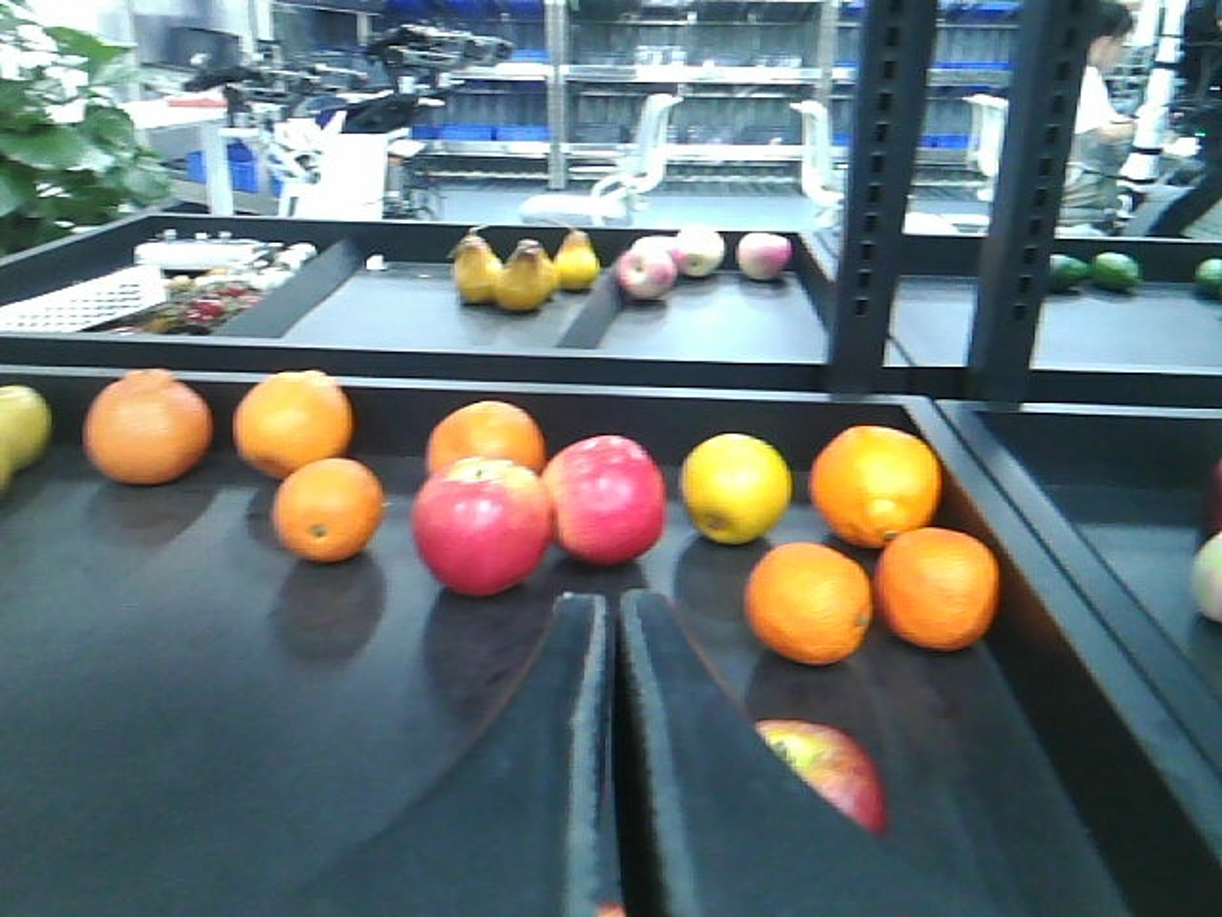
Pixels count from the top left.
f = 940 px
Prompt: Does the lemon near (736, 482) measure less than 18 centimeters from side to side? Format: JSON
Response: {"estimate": true}

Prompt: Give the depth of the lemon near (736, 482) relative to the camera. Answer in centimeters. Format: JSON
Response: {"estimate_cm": 69}

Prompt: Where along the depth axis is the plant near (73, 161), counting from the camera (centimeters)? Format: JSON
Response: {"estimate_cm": 208}

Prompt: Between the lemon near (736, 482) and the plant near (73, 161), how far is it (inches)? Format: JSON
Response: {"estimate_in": 78}

